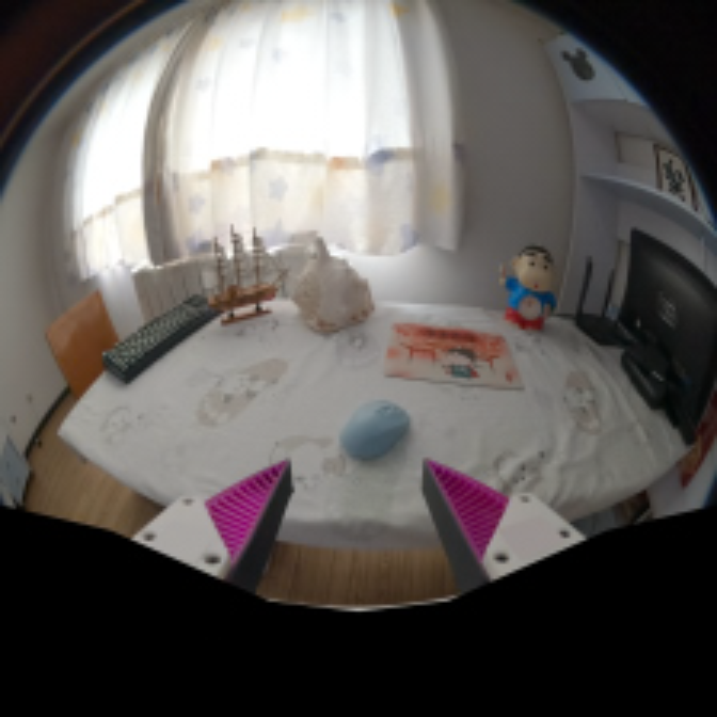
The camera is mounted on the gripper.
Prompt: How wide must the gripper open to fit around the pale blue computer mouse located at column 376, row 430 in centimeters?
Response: 6.1 cm.

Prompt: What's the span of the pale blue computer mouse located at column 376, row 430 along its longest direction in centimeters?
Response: 8.7 cm.

